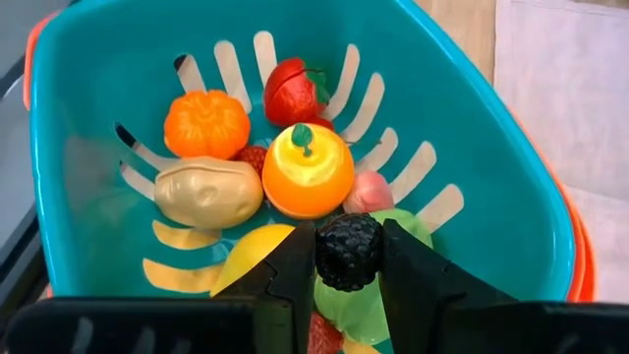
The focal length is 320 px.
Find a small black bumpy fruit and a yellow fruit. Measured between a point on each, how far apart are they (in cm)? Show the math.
Small black bumpy fruit: at (348, 241), depth: about 9.6 cm
Yellow fruit: at (265, 237), depth: about 15.8 cm
Offset across the image: about 3.6 cm
Depth offset = 15.8 - 9.6 = 6.2 cm
Distance = sqrt(offset across the image^2 + depth offset^2) = sqrt(3.6^2 + 6.2^2) = 7.2 cm
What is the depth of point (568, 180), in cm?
22.2
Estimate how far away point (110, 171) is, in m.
0.144
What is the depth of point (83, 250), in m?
0.098
